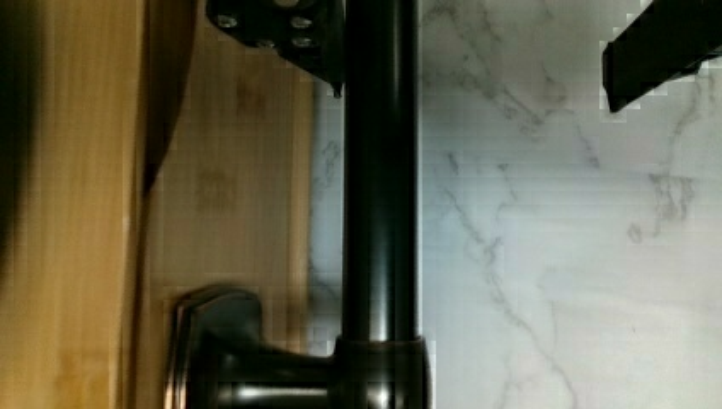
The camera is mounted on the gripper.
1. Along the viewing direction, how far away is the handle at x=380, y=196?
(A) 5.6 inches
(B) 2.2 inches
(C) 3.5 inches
A
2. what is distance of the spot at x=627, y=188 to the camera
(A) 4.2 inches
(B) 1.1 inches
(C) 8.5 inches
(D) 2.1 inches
C
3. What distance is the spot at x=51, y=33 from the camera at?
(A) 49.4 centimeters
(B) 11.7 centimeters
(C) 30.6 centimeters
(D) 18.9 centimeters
B
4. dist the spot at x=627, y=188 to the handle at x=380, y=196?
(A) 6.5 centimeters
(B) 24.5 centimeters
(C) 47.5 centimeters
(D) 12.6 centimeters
D
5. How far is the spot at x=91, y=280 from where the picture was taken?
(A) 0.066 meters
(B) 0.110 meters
B
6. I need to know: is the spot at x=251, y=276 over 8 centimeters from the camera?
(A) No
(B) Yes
B
